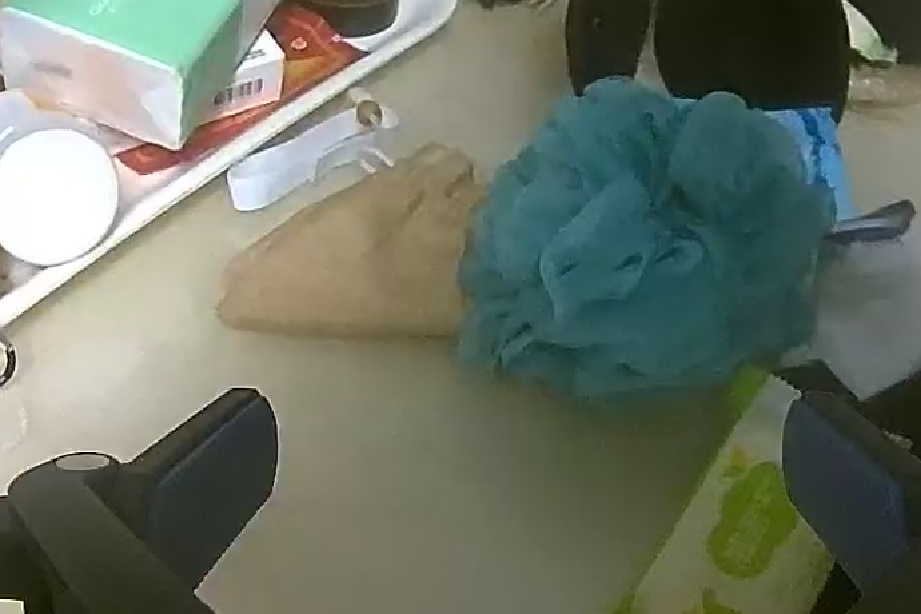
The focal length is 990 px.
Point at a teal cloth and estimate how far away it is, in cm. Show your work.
Position in the image: (640, 250)
Endpoints: (478, 212), (812, 275)
Span in the image = √((812 − 478)² + (275 − 212)²) = 340 px
Real span ≈ 11.9 cm
Distance = focal length × real span / span in the image = 990 × 11.9 / 340 = 34.6 cm
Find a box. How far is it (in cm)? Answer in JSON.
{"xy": [142, 10], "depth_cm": 37.3}
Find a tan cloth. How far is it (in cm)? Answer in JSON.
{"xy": [365, 262], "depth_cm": 38.3}
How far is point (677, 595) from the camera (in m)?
0.289
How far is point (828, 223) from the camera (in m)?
0.341
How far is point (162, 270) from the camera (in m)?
0.377
